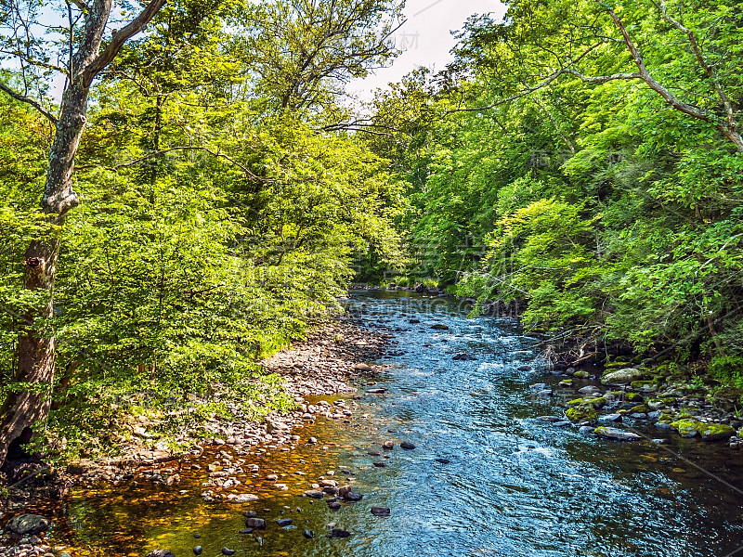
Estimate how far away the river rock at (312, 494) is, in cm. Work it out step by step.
Opposite edges: (303, 493), (324, 494)
Actual size ≈ 35.4 cm
Size in the image = √((324 - 303)² + (494 - 493)²) = 21 px
Focal length ≈ 450 px
Depth = focal length · actual size / size in the image = 450 · 35.4 / 21 = 758.6 cm
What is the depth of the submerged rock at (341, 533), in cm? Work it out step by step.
Opposite edges: (329, 532), (350, 534)
Actual size ≈ 30.4 cm
Size in the image = √((350 - 329)² + (534 - 532)²) = 21 px
Depth = focal length · actual size / size in the image = 450 · 30.4 / 21 = 651.4 cm
